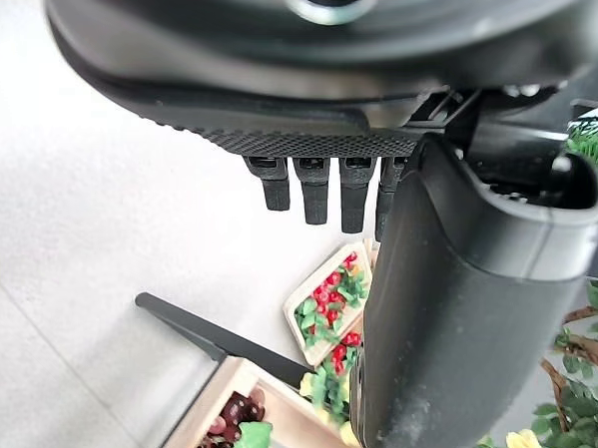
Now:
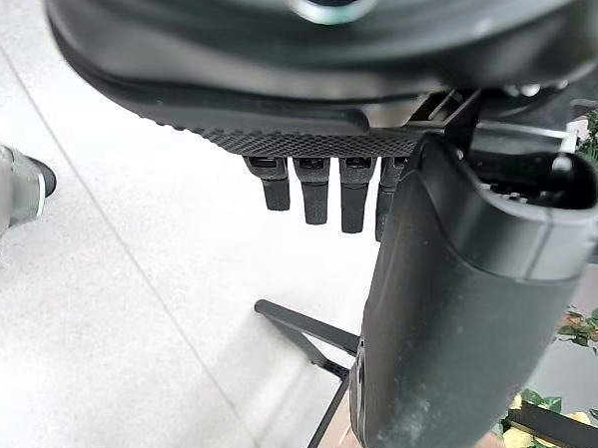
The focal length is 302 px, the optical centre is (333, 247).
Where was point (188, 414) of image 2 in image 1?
[46, 416]
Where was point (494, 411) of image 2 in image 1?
on the gripper
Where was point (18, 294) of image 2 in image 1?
out of view
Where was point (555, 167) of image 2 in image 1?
on the gripper
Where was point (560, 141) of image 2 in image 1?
on the gripper
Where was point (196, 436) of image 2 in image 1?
[58, 439]
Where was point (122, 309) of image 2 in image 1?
out of view
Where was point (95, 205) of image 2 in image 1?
out of view
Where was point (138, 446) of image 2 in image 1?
out of view
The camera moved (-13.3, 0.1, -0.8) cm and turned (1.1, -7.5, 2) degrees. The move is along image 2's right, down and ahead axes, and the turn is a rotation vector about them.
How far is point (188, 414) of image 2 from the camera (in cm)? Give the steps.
Same point in image 1: (46, 416)
Lens distortion: too large to triangulate
Estimated depth ≈ 55.5 cm
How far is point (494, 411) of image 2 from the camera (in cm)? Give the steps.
Same point in image 1: it moves with the camera, so can't triangulate
Estimated depth ≈ 6.4 cm
